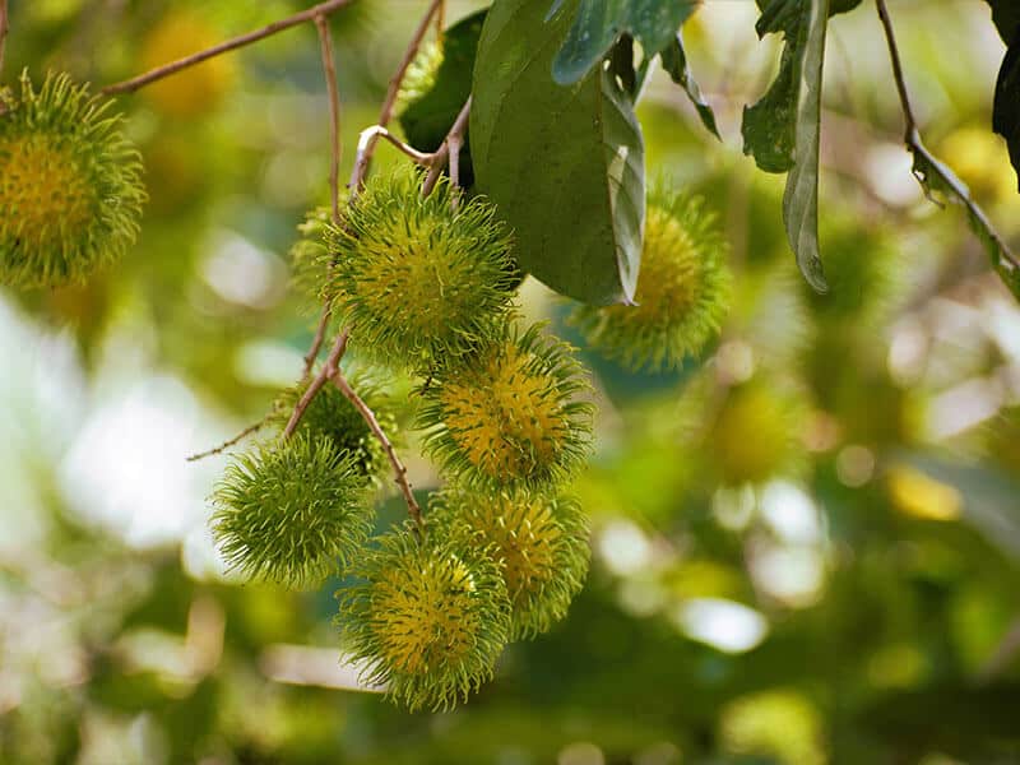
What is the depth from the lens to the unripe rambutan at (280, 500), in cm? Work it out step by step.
Edges: (211, 510), (371, 510)
True size parallel to the image plane: about 4.5 cm
Size in the image = 371 - 211 = 160 px
Focal length: about 4500 px
Depth = focal length * true size / size in the image = 4500 * 4.5 / 160 = 126.6 cm
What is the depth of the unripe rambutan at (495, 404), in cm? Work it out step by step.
Edges: (418, 404), (594, 404)
True size parallel to the image plane: about 4.9 cm
Size in the image = 594 - 418 = 176 px
Depth = focal length * true size / size in the image = 4500 * 4.9 / 176 = 125.3 cm
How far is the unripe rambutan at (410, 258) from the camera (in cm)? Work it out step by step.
Edges: (421, 169), (421, 376)
True size parallel to the image plane: about 5.8 cm
Size in the image = 376 - 169 = 207 px
Depth = focal length * true size / size in the image = 4500 * 5.8 / 207 = 126.1 cm
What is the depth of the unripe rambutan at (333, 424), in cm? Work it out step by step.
Edges: (276, 402), (385, 464)
True size parallel to the image plane: about 3.7 cm
Size in the image = sqrt((385 - 276)^2 + (464 - 402)^2) = 125 px
Depth = focal length * true size / size in the image = 4500 * 3.7 / 125 = 133.2 cm
